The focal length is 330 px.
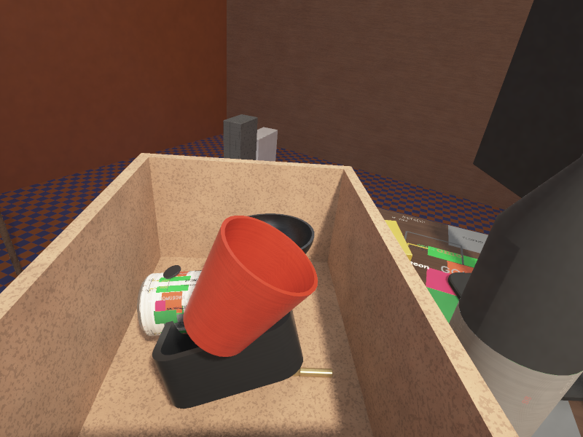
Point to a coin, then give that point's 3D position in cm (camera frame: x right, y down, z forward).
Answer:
(172, 272), at (-12.5, 5.6, 35.1)

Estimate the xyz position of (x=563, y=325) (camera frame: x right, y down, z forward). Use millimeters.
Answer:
(165, 65, 203)

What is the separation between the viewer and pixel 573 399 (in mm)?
377

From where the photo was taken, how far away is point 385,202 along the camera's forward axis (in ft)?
9.276

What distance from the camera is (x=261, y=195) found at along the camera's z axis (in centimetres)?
49.6

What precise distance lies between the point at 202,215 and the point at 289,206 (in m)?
0.133

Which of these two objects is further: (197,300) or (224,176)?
(224,176)

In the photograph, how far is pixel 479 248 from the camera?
2.149 feet

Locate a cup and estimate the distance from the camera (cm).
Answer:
[240,295], 20.8 cm

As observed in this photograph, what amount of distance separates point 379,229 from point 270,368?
0.546 feet

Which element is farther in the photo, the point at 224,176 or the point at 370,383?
the point at 224,176

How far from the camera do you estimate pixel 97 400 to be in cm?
33.0

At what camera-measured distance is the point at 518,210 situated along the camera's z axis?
8.71 inches

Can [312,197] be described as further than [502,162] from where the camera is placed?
No

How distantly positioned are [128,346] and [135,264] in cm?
9.8

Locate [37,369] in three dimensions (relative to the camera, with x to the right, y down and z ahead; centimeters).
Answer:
(-18.1, 10.8, 23.9)

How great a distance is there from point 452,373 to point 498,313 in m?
0.058

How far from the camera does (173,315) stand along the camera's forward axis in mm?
332

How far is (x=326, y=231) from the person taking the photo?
53.5cm
